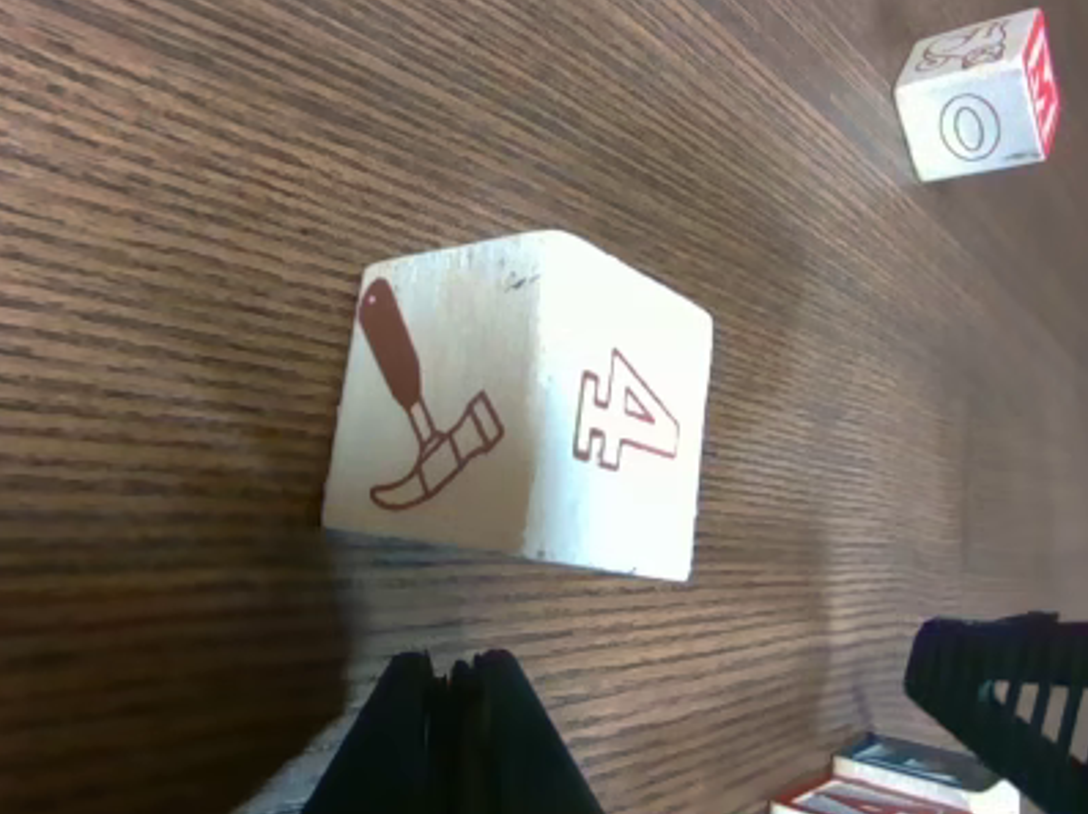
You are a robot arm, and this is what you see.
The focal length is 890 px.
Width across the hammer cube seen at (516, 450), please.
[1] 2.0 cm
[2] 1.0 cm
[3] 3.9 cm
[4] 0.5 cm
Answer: 3
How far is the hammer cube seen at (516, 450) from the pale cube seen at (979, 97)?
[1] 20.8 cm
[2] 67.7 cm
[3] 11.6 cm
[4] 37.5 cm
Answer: 1
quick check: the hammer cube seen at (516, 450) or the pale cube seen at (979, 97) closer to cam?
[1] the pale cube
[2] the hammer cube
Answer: 2
